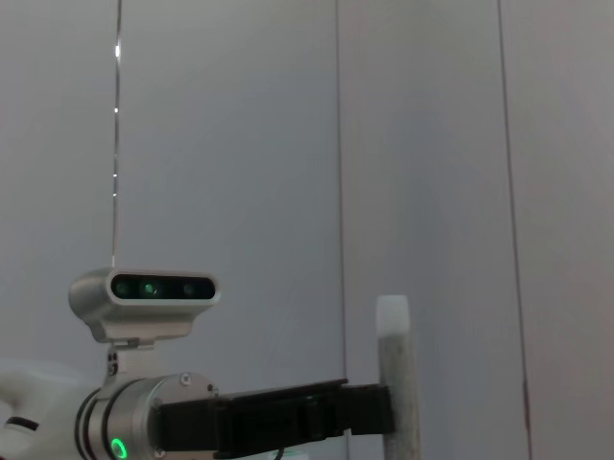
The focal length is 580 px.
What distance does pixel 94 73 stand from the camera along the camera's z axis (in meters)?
0.847

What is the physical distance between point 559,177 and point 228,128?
1.763 feet

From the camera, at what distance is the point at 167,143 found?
89.2 centimetres

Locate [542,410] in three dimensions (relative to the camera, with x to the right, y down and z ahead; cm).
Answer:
(22.9, 18.0, 58.7)

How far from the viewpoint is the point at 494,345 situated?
0.652m

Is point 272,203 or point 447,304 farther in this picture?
point 272,203

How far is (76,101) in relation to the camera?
83.4 cm

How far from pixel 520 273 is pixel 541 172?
0.109 m

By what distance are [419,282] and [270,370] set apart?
297 mm

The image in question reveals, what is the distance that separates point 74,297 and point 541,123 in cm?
47.6

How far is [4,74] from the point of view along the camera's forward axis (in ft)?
2.625

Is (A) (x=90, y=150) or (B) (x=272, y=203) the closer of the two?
(A) (x=90, y=150)

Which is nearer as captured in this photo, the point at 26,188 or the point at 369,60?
the point at 26,188

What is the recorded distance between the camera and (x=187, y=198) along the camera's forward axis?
2.949 ft

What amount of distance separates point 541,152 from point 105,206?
1.919 ft

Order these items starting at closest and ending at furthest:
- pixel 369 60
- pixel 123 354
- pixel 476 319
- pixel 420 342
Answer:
pixel 123 354, pixel 476 319, pixel 420 342, pixel 369 60

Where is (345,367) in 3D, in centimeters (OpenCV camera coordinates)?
(5.4, 22.8, 97.0)

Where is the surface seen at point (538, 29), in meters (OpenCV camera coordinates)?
(0.231, -0.208, 0.602)

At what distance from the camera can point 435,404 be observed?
74.6cm

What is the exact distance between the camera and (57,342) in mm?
797

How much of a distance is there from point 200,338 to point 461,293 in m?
0.405

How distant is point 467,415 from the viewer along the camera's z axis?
689 mm

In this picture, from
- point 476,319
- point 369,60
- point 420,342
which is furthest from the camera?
point 369,60
